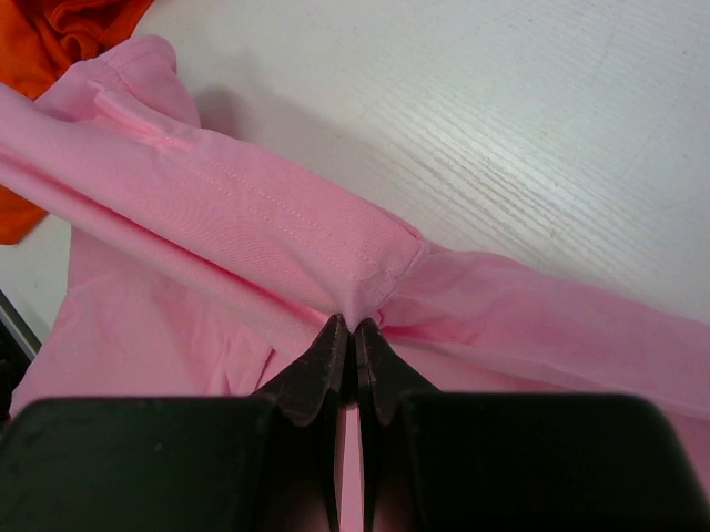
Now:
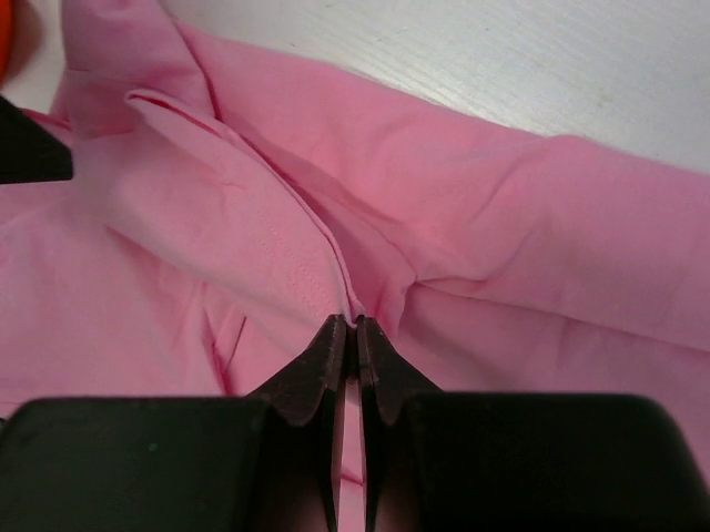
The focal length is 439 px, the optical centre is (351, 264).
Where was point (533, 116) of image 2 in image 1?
[498, 241]
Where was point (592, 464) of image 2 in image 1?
on the gripper
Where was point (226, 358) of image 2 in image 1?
hidden
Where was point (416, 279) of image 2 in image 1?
hidden
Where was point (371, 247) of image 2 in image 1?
hidden
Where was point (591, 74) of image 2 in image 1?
[546, 211]
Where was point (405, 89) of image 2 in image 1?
[397, 208]
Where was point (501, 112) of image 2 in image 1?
[473, 235]
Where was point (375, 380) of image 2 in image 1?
on the gripper
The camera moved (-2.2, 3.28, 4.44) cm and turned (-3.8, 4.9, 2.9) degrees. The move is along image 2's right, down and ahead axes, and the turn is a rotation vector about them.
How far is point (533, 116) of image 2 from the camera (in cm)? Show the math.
Match in image 1: (498, 241)
Lens distortion: small
Corrected for the turn = (498, 241) rotated by (3.8, -4.9, -2.9) degrees = (456, 206)
Disparity in y = 206 - 116 = 90 px
Pixels from centre = 206 - 264 = -58 px
Depth = (focal length * move down - pixels from centre * move ahead) / disparity = (439 * 3.28 - (-58) * 4.44) / 90 = (1439.92 - (-257.52)) / 90 = 1697.44 / 90 = 18.9 cm
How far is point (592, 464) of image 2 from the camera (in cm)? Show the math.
Match in image 1: it moves with the camera, so can't triangulate
Depth by eye ≈ 3.0 cm
